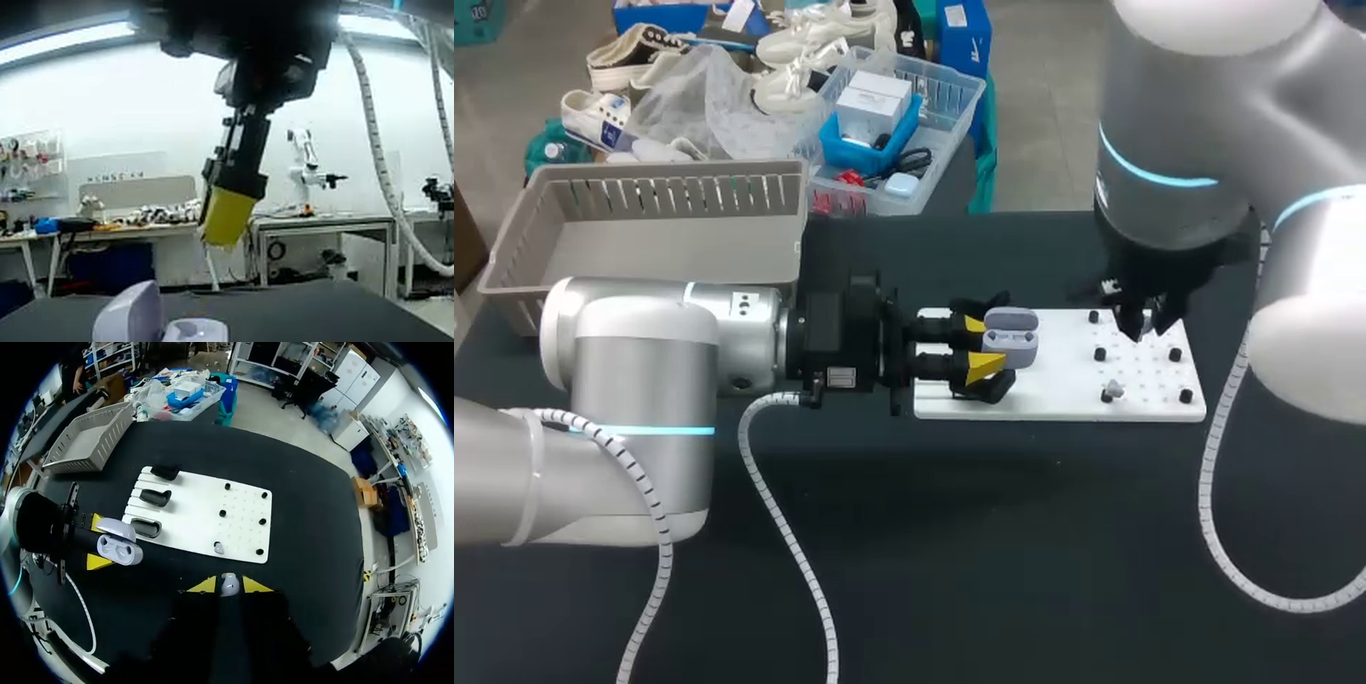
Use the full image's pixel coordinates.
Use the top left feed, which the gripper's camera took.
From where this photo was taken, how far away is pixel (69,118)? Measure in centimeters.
315.4 centimeters
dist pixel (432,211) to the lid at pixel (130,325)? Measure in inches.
125.4 inches
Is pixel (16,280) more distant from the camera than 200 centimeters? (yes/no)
yes
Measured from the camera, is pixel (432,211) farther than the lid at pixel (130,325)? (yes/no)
yes
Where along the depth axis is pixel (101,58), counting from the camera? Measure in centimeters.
325.2 centimeters
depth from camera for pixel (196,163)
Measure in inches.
123.9 inches
